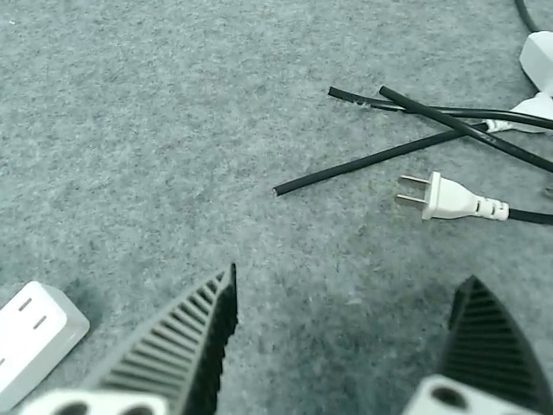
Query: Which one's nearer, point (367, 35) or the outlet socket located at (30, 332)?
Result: outlet socket located at (30, 332)
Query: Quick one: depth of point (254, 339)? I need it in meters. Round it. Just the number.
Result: 0.18
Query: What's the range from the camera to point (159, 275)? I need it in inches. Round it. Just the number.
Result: 8
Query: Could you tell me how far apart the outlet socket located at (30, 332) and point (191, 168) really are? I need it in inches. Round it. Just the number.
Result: 5
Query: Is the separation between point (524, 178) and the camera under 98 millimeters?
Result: Nope
